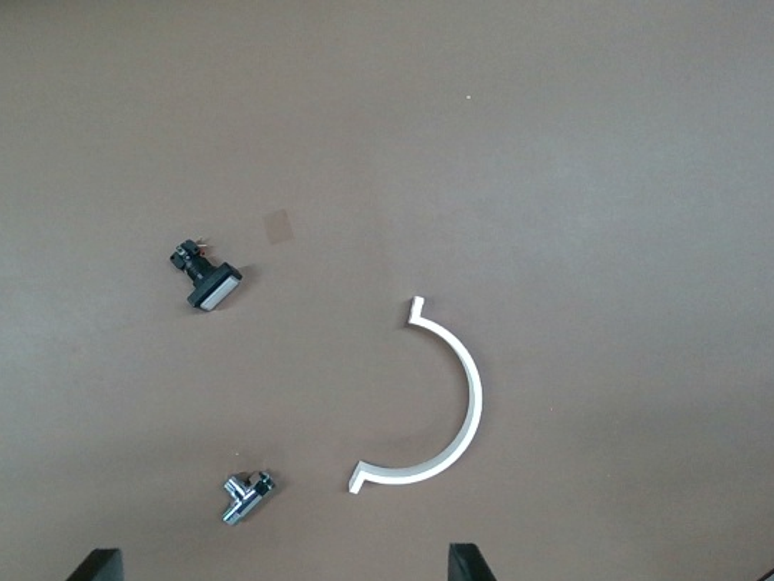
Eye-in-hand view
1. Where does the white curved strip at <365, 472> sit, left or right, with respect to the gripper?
right
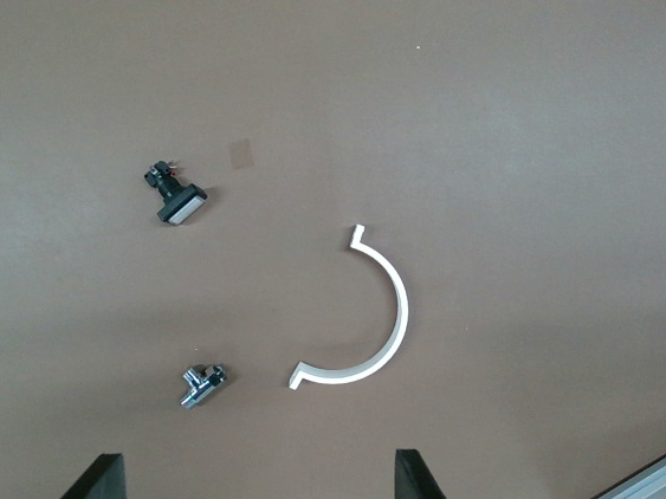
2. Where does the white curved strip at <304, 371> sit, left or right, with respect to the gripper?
right
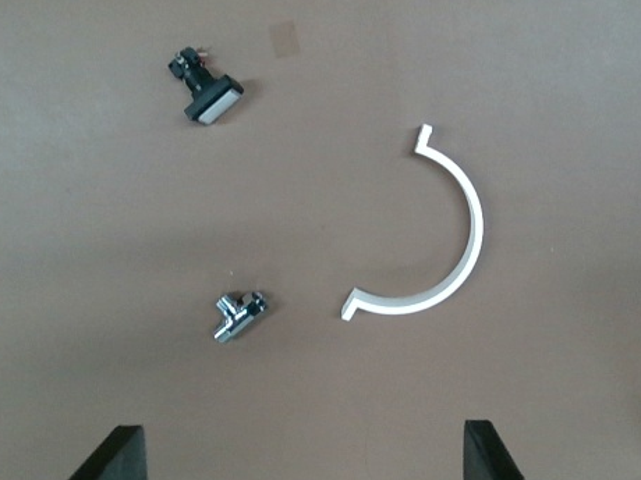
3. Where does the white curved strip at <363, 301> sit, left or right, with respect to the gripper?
right
